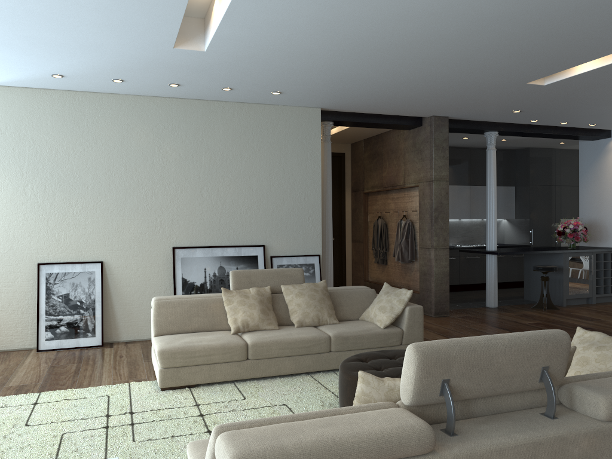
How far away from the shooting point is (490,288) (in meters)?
8.75

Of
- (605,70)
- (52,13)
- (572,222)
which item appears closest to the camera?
(52,13)

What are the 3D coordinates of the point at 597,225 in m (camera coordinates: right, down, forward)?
(5.35, -0.07, 9.71)

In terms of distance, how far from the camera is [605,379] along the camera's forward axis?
7.96 ft

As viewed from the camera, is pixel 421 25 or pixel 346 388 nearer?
pixel 346 388

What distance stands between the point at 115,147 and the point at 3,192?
52.1 inches

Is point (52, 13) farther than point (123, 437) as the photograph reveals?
Yes

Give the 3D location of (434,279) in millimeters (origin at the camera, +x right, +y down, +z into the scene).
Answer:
(1906, 742, 7880)

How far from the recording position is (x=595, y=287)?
9.01 metres

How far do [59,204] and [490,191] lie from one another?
646 centimetres

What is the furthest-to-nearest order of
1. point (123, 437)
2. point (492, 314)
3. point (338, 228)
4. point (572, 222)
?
point (338, 228)
point (572, 222)
point (492, 314)
point (123, 437)

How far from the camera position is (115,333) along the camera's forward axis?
639 cm

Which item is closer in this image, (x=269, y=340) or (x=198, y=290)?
(x=269, y=340)

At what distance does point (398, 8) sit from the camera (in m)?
3.89

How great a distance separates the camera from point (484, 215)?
11406 mm

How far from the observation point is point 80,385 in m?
4.69

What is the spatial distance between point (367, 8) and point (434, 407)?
2909 millimetres

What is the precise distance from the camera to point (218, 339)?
15.5 ft

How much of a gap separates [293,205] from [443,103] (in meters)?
2.41

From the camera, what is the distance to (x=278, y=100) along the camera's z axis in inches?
267

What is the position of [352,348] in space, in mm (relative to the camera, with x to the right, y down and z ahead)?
(444, 1122, 5013)

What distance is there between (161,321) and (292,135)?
3246 millimetres

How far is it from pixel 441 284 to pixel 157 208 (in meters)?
4.24
